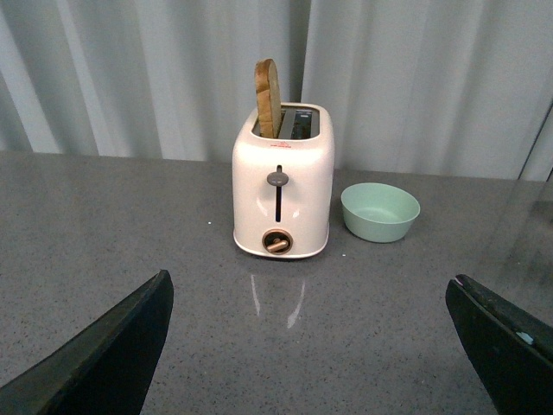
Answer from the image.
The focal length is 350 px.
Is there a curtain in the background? Yes, there is.
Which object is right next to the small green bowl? The toaster is right next to the bowl.
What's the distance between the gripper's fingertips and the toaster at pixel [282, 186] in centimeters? ~30.4cm
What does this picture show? A pale toaster with a slice of bread sticking out stands beside a mint green bowl on a dark grey surface, with a light curtain behind and black gripper fingers in front.
